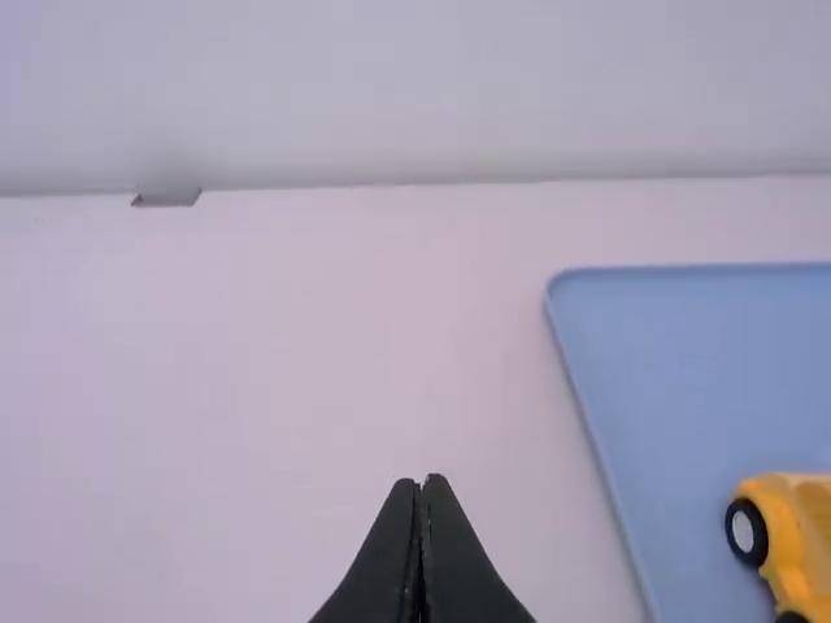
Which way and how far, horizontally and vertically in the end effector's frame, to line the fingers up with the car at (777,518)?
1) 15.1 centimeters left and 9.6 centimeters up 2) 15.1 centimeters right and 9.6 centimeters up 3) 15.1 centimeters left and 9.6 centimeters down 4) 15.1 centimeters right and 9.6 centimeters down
4) 15.1 centimeters right and 9.6 centimeters down
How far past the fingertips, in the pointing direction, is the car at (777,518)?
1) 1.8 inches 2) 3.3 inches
2) 3.3 inches
